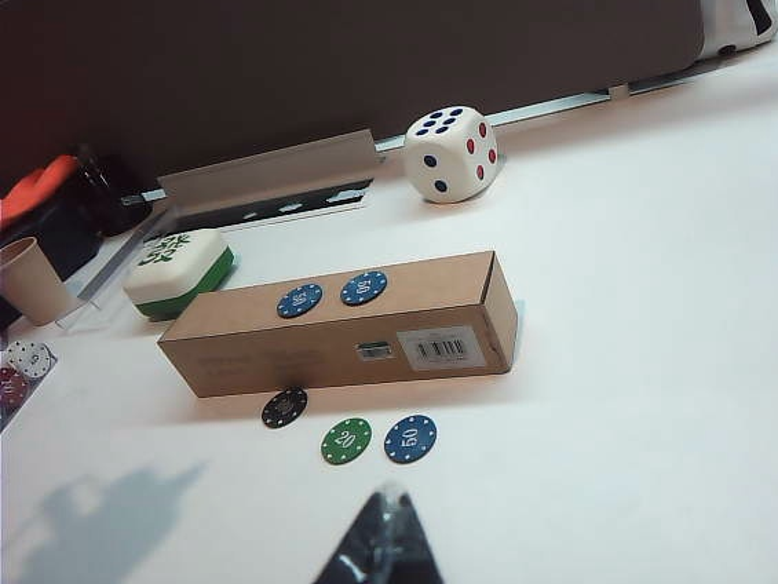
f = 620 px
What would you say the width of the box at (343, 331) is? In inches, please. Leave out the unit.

4

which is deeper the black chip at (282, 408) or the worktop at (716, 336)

black chip

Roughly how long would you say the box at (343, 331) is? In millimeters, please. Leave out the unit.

301

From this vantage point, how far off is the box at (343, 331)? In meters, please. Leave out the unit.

0.47

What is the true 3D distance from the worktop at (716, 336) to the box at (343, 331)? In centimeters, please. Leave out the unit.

27

